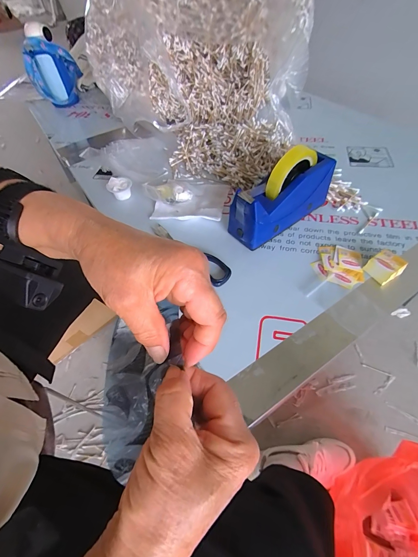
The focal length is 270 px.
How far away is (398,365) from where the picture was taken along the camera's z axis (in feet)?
2.60

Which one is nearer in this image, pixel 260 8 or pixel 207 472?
pixel 207 472

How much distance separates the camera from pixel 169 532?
13.1 centimetres

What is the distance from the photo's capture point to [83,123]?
92.9 centimetres

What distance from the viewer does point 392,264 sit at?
421 millimetres

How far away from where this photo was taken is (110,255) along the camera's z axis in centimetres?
17.0

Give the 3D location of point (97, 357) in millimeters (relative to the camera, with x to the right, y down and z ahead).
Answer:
(-357, 251, 854)

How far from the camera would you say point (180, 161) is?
0.66 m

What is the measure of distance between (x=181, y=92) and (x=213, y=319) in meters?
0.76

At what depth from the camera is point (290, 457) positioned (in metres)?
0.60

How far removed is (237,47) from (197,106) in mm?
158

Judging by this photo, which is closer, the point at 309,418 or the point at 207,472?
the point at 207,472

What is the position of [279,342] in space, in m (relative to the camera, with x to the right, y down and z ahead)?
(0.100, 0.091, 0.382)

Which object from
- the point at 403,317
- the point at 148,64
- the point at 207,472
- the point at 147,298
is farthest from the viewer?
the point at 403,317

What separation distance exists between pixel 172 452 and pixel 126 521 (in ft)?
0.12

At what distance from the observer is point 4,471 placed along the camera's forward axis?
9.25 inches

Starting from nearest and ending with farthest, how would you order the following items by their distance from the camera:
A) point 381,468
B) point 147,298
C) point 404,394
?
point 147,298, point 381,468, point 404,394

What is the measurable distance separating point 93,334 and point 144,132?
64.6cm

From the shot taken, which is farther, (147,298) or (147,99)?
(147,99)

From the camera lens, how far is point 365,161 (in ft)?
2.10

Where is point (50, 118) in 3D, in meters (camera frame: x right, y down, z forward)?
(-0.566, -0.571, 0.958)

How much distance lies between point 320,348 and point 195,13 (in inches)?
32.07

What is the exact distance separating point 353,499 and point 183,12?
1.08 meters
